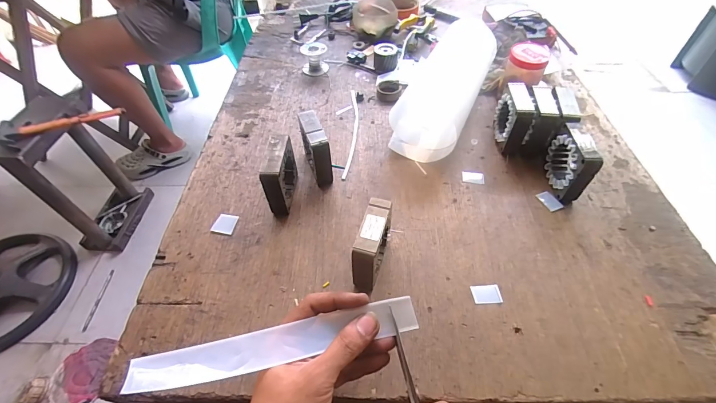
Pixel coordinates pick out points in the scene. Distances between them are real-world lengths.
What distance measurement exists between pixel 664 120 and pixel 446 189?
5.604 ft

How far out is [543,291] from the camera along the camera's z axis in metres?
0.365

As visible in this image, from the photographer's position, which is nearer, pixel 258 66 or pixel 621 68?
pixel 258 66

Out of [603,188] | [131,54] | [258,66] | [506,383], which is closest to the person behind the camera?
[506,383]

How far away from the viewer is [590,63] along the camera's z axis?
2272mm

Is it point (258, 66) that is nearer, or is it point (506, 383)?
point (506, 383)

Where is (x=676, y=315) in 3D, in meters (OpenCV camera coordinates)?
(0.326, 0.117, 0.346)

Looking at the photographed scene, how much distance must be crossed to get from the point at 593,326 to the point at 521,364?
0.089 meters

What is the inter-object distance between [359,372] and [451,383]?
0.305ft

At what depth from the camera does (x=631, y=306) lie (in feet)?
1.151

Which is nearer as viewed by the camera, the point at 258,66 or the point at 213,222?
the point at 213,222

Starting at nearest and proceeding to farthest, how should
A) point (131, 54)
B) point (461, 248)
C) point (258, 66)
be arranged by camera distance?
point (461, 248), point (258, 66), point (131, 54)

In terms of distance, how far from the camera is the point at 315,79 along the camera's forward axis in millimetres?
633

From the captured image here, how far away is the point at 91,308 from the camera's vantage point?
3.482ft

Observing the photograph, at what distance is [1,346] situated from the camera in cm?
101.3

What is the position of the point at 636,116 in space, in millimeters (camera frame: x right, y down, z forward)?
(1315, -401, 1598)

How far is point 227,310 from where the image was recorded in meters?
0.364

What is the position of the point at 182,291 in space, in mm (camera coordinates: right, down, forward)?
(-197, 100, 378)

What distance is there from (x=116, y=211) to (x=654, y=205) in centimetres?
149.0

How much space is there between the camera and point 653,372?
312 millimetres

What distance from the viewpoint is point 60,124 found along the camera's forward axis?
0.881 meters

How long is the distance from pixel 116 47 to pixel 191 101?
671 millimetres

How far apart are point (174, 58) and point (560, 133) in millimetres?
1268
